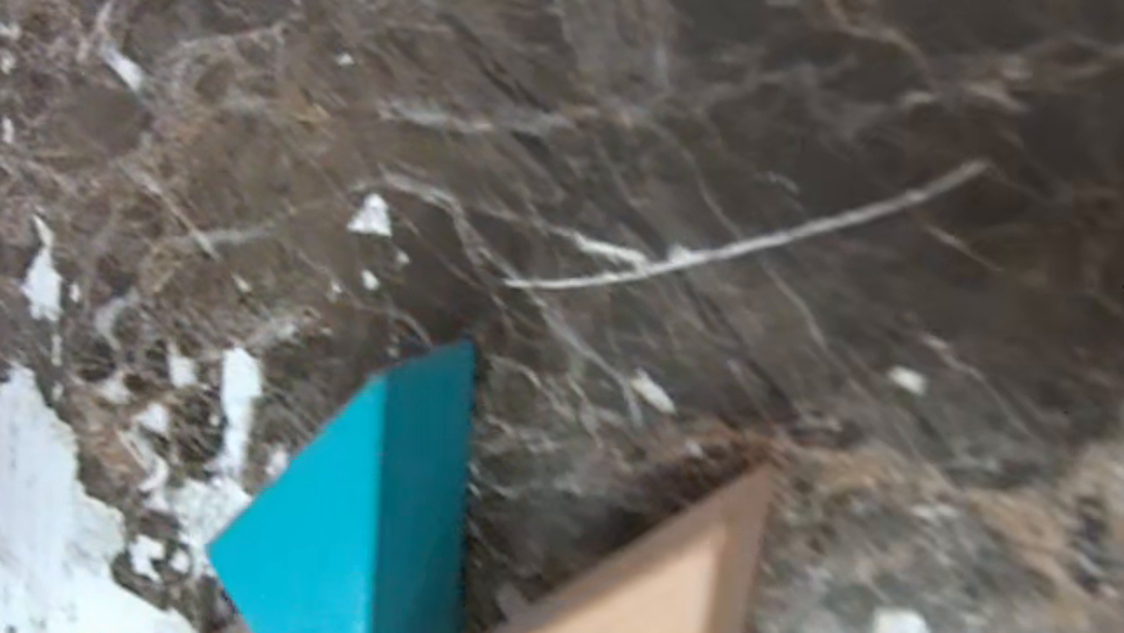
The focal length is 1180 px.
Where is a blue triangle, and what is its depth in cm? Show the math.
Location: (336, 558)
Endpoints: (210, 556), (458, 572)
Size in the image = √((458 - 210)² + (572 - 556)²) = 249 px
Physical size ≈ 3.6 cm
Distance from the camera = focal length × physical size / size in the image = 1180 × 3.6 / 249 = 17.1 cm
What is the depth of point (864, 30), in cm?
15.1
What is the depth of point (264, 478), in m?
0.201
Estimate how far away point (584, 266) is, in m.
0.172
